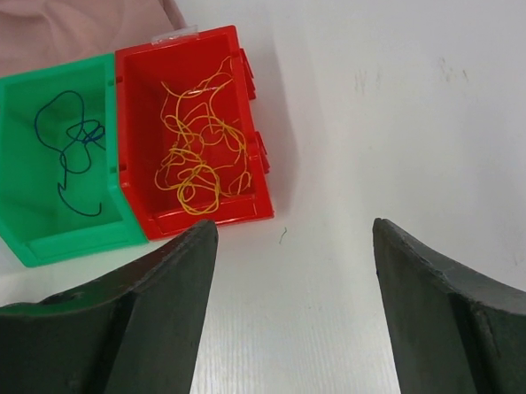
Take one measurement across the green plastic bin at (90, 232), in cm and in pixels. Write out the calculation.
Actual size ≈ 18.2 cm
Edge pixels: (38, 71), (71, 257)
Size in the image = √((71 − 38)² + (257 − 71)²) = 189 px
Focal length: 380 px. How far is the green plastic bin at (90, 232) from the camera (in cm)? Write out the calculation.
Distance from the camera = focal length × actual size ÷ size in the image = 380 × 18.2 ÷ 189 = 36.6 cm
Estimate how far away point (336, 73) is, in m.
0.424
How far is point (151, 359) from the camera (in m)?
0.084
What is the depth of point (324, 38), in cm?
44.0
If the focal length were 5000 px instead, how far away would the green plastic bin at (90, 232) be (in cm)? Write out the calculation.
Distance from the camera = focal length × actual size ÷ size in the image = 5000 × 18.2 ÷ 189 = 481.5 cm
